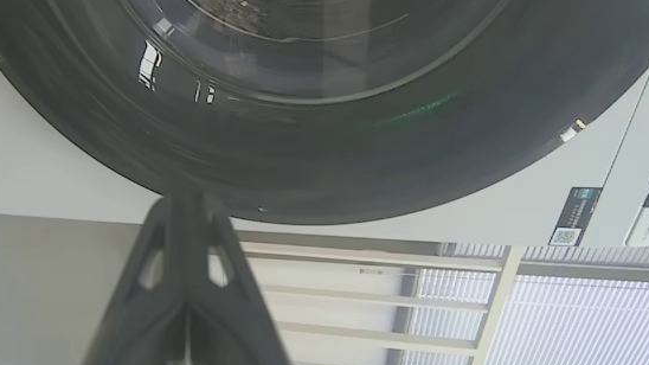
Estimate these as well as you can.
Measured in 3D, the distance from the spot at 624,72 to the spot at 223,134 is 24.6 centimeters.
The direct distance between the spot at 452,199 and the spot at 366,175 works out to 6.6 centimeters.
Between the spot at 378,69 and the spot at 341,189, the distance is 8.7 centimeters.
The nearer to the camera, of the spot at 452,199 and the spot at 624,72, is the spot at 624,72.
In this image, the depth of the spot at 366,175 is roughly 41.5 centimeters.
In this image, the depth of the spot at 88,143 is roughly 39.5 centimeters.
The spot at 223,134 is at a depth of 40.4 centimeters.
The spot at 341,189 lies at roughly 41.9 centimeters from the camera.
